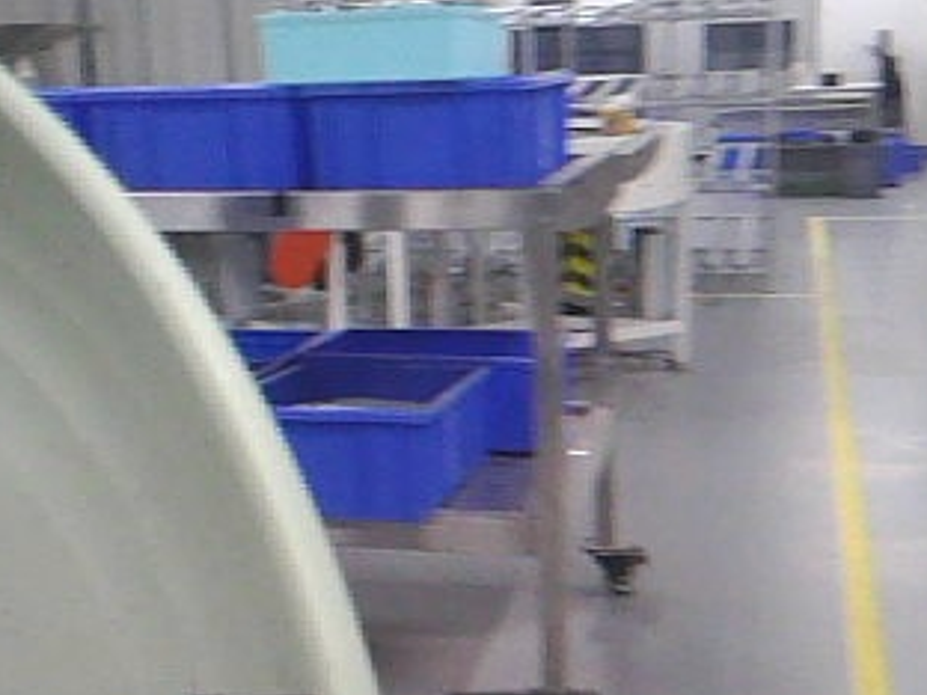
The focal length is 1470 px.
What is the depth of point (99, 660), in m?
0.148
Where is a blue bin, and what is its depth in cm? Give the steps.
Location: (491, 129)
Edges: (433, 82), (437, 189)
Apparent span = √((437 − 433)² + (189 − 82)²) = 107 px
Real span ≈ 12.9 cm
Distance = focal length × real span ÷ apparent span = 1470 × 12.9 ÷ 107 = 177.2 cm
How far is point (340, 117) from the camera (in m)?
1.827
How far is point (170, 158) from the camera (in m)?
1.903
